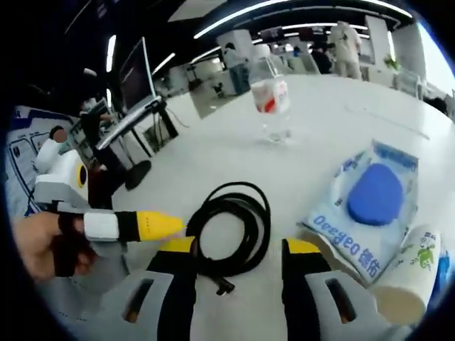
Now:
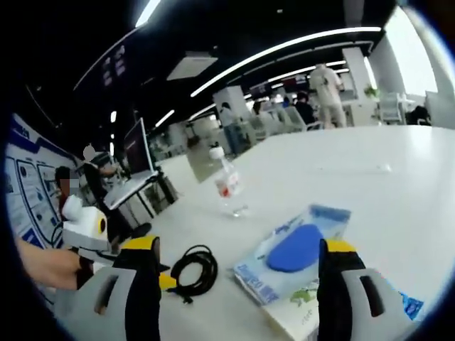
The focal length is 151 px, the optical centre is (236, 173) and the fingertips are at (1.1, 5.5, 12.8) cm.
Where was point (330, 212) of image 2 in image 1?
[398, 155]
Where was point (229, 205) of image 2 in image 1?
[268, 128]
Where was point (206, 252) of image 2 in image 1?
[244, 195]
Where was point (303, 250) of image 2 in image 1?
[387, 195]
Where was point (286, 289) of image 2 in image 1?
[385, 253]
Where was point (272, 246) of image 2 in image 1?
[348, 187]
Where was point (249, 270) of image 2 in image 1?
[332, 225]
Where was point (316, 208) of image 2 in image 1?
[381, 147]
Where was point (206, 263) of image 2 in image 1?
[248, 215]
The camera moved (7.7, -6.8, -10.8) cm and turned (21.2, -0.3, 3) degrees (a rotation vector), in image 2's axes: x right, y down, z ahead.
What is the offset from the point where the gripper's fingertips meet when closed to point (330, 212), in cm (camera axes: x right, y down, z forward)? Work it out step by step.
In image 1: (398, 155)
Lens distortion: too large to triangulate
Depth: about 24.0 cm
Right of the camera: about 17.8 cm
Down from the camera: about 7.4 cm
From the fingertips = (right, down, depth) - fingertips = (17.8, 7.4, 24.0) - (1.1, 5.5, 12.8) = (16.7, 1.9, 11.2) cm
If I closed now, would that point be between the fingertips? no
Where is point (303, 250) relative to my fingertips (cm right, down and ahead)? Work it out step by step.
In image 1: (387, 195)
Lens distortion: too large to triangulate
Depth: about 20.2 cm
Right of the camera: about 10.6 cm
Down from the camera: about 12.3 cm
From the fingertips = (right, down, depth) - fingertips = (10.6, 12.3, 20.2) - (1.1, 5.5, 12.8) = (9.5, 6.8, 7.4) cm
If I closed now, would that point be between the fingertips? no
